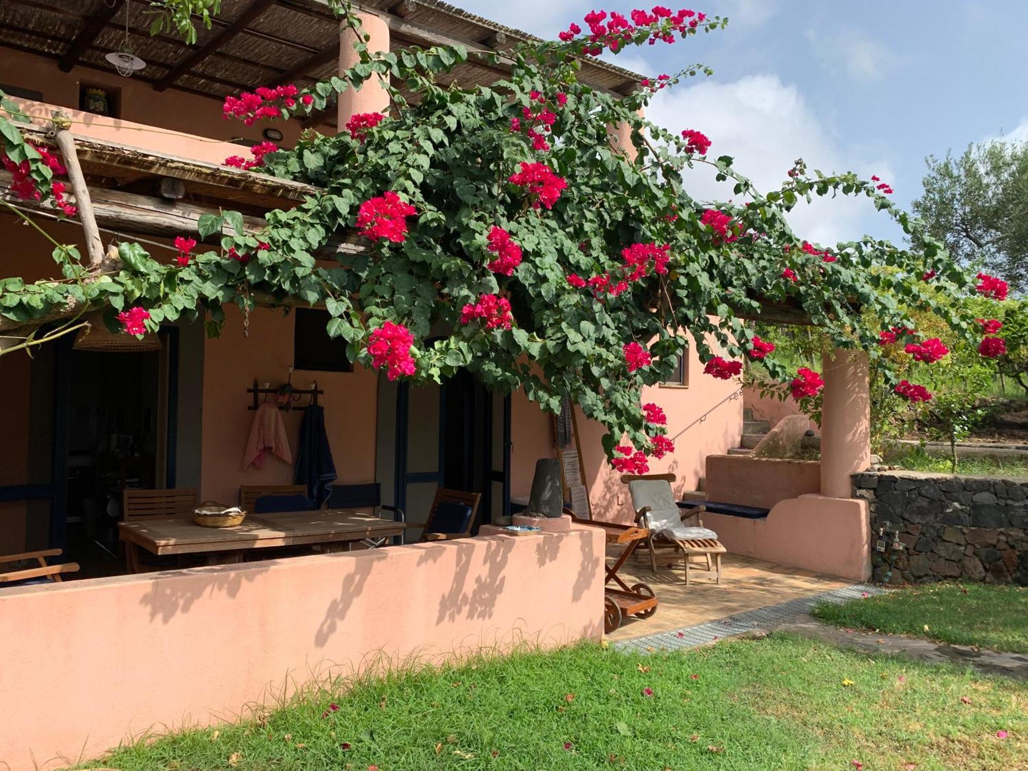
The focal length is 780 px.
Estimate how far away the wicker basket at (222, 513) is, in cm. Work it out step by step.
Endpoints: (193, 512), (244, 519)
True span ≈ 33.3 cm
Span in the image = √((244 − 193)² + (519 − 512)²) = 51 px
Distance = focal length × true span ÷ span in the image = 780 × 33.3 ÷ 51 = 509.3 cm
